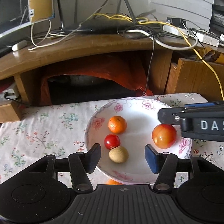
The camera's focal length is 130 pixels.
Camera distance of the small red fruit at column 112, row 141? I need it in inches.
Around 8.2 in.
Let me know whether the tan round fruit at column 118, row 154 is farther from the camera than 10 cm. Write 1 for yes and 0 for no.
1
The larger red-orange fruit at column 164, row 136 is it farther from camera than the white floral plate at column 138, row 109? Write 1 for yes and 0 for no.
0
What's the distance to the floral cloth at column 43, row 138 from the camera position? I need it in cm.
I'd estimate 25.1 cm.
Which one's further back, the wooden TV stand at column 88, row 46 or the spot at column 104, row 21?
Farther: the spot at column 104, row 21
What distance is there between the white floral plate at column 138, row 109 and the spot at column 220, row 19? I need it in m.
Best guess: 0.756 m.
